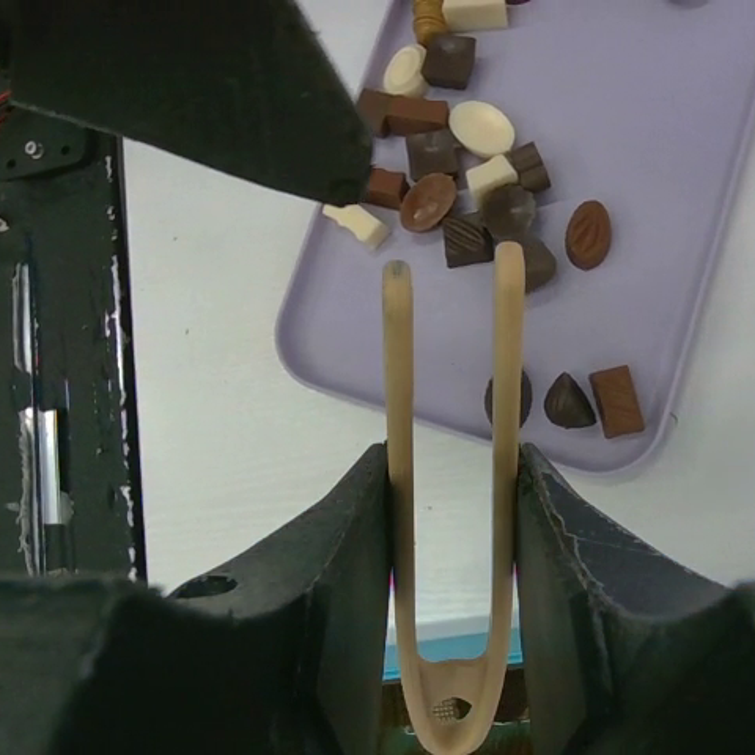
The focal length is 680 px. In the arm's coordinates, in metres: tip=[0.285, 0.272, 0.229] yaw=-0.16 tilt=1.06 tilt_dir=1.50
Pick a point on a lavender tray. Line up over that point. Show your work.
Lavender tray: at (727, 189)
Spot straight below the gripper: (520, 480)
Offset right in the picture ≈ 0.113 m
Offset up in the picture ≈ 0.153 m
Picture right, in the arm's axes = (cos(yaw), sin(yaw)) = (cos(-0.16), sin(-0.16)) = (0.987, -0.159)
Picture up, in the arm's axes = (-sin(yaw), cos(yaw)) = (0.159, 0.987)
Move = offset right * picture right + offset up * picture up = 0.113 * (0.987, -0.159) + 0.153 * (0.159, 0.987) = (0.136, 0.133) m
Target = tip + move = (0.285, 0.272) + (0.136, 0.133) = (0.421, 0.405) m
Distance to move = sqrt(0.136^2 + 0.133^2) = 0.190 m
Lined up already (within 0.02 m)? 0.190 >= 0.02, so no
